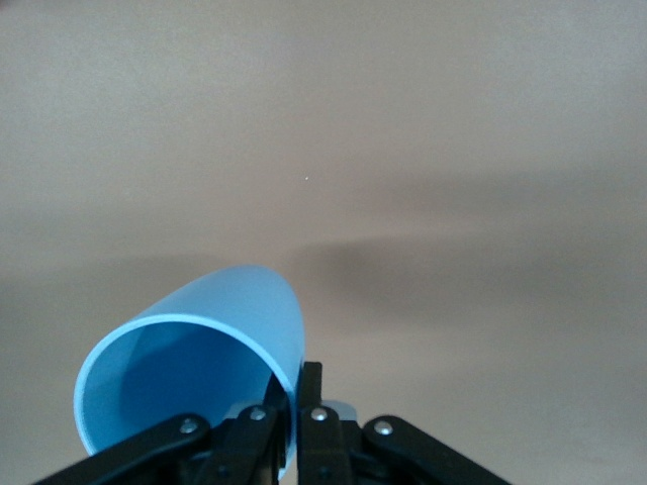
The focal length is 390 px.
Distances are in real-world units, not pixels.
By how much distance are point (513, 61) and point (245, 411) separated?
11.99 inches

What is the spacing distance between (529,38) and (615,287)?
0.226m

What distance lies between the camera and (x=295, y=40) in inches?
11.42

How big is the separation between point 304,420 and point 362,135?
242 millimetres

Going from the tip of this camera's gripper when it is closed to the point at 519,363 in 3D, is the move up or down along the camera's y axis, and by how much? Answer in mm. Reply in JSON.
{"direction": "down", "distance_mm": 54}

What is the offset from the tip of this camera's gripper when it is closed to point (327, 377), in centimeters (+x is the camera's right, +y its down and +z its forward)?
(1.2, 6.9, 21.4)

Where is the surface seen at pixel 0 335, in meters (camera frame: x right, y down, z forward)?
(-0.312, 0.088, 0.371)

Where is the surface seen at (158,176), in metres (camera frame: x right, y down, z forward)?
(-0.139, -0.056, 0.322)

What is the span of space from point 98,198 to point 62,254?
0.215ft

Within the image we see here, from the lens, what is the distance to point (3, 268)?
0.350 metres

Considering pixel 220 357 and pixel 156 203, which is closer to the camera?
pixel 220 357

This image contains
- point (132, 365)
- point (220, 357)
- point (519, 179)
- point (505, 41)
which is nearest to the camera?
point (132, 365)

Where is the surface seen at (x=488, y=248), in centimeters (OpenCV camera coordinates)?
(14.0, 0.3, 33.6)

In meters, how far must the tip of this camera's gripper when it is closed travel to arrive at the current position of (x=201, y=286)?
0.066

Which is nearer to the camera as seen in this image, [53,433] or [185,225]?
[185,225]

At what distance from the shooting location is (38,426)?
1.324ft

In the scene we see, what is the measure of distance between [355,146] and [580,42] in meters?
0.181

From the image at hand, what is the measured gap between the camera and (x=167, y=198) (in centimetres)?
32.8

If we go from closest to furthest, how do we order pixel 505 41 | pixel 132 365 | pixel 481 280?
pixel 132 365
pixel 505 41
pixel 481 280

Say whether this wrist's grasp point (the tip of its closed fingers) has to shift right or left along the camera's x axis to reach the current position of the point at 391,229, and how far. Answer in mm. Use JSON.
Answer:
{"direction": "right", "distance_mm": 66}

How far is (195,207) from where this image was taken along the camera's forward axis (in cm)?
32.9

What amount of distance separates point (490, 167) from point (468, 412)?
242mm

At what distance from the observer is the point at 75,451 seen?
1.353 feet

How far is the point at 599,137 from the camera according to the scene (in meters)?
0.307

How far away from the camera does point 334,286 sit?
349mm

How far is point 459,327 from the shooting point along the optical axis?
0.359 metres
